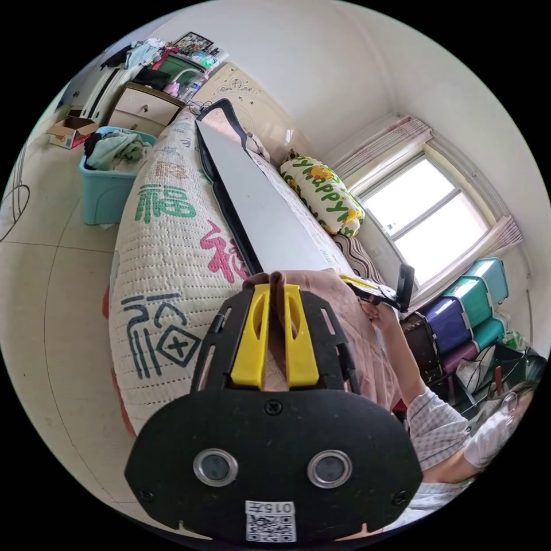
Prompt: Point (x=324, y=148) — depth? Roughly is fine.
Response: The camera is 1947 mm from point (x=324, y=148).

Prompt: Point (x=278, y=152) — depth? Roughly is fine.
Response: The camera is 1704 mm from point (x=278, y=152).

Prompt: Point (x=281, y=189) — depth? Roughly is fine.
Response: The camera is 1017 mm from point (x=281, y=189).

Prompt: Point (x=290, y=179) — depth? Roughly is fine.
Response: The camera is 1570 mm from point (x=290, y=179).

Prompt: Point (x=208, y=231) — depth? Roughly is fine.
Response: The camera is 221 mm from point (x=208, y=231).

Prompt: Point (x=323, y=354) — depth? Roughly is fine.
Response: The camera is 69 mm from point (x=323, y=354).

